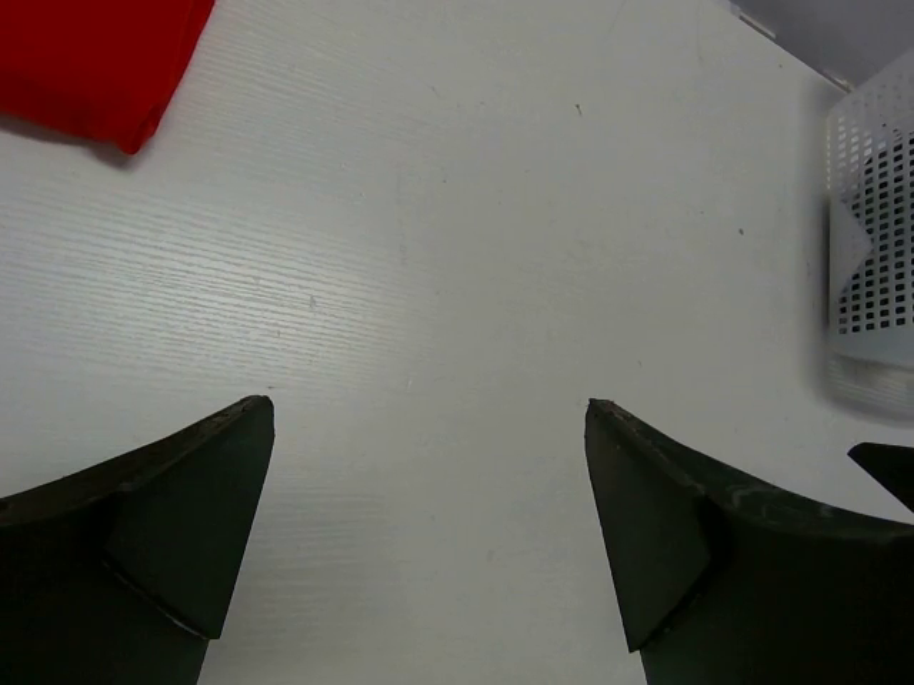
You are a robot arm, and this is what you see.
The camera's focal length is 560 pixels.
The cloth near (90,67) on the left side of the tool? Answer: yes
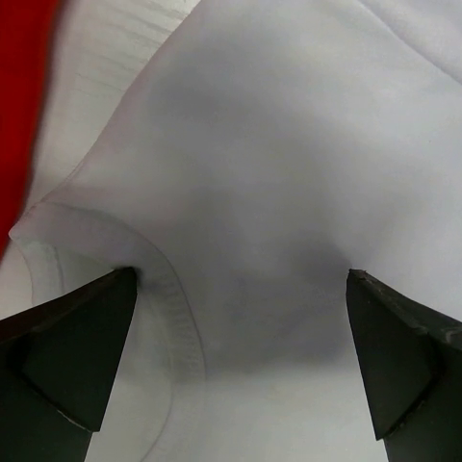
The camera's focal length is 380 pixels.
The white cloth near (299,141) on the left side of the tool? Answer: no
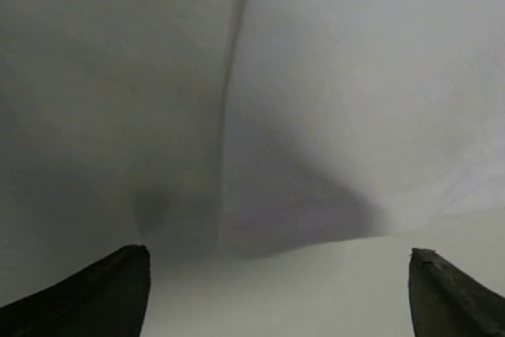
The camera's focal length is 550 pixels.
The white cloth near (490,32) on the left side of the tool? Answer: no
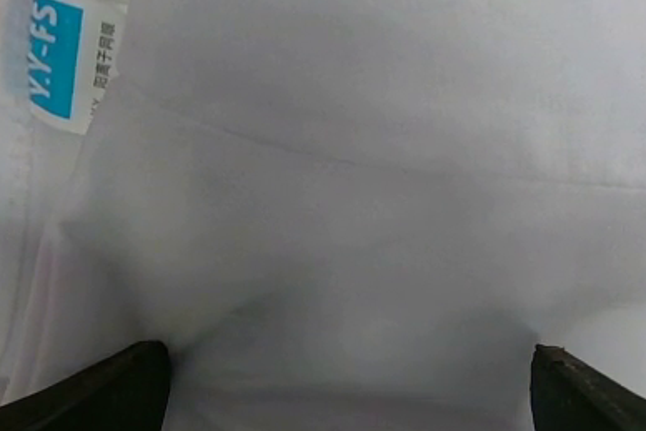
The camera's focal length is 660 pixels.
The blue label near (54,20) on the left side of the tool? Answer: yes
